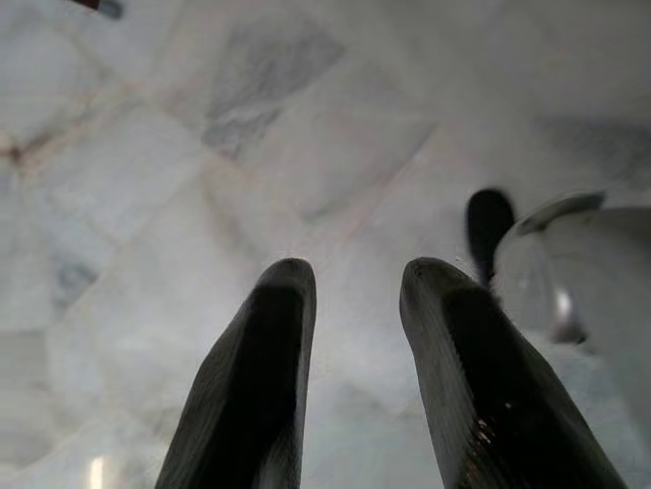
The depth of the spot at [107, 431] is 776 mm.
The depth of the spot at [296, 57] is 658 mm.
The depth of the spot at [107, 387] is 767 mm.
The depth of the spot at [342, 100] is 649 mm.
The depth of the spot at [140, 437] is 757 mm.
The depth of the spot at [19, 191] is 782 mm.
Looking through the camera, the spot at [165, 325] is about 725 mm away.
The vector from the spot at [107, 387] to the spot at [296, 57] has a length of 680 mm.
